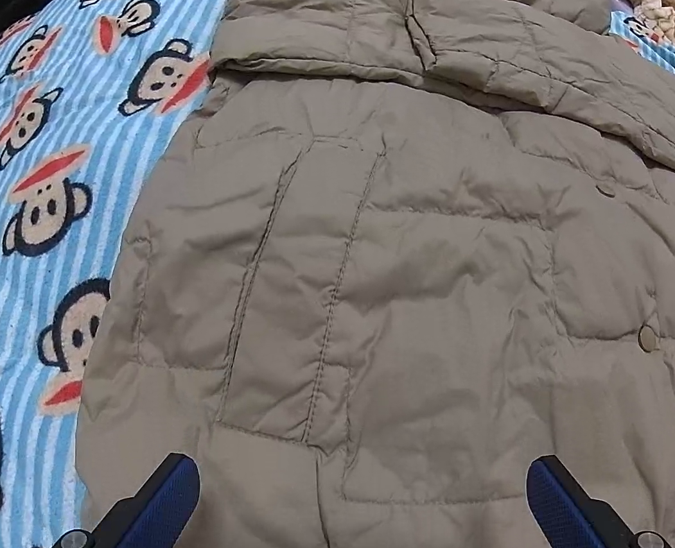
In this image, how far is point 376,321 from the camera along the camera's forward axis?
16.6 centimetres

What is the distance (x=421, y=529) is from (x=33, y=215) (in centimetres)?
29.0

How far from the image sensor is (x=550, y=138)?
9.22 inches

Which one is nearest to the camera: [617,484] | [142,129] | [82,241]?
[617,484]

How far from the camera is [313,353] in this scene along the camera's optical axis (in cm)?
16.0

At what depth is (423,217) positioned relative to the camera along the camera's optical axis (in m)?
0.182

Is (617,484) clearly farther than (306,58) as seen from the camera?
No

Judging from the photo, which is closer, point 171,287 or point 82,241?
point 171,287

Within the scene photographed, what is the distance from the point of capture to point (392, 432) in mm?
149

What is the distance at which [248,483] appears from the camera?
0.140 metres

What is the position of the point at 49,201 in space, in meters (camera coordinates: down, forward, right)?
(-0.058, 0.212, -0.191)

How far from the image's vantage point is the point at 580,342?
16.3 centimetres

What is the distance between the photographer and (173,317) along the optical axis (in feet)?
0.536

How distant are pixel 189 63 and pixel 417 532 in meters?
0.333

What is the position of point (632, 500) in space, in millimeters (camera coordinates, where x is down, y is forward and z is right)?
(103, 128, 144)

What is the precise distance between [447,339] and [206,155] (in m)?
0.158

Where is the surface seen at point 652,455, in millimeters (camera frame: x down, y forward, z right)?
(84, 137, 159)

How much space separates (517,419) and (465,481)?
3.6cm

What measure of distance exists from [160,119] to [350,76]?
0.421ft

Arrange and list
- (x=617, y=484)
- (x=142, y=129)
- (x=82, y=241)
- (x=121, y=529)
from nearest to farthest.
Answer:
(x=121, y=529), (x=617, y=484), (x=82, y=241), (x=142, y=129)

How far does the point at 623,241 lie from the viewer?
18.8 centimetres

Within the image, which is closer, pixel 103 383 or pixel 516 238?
pixel 103 383

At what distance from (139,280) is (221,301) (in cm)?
4.1
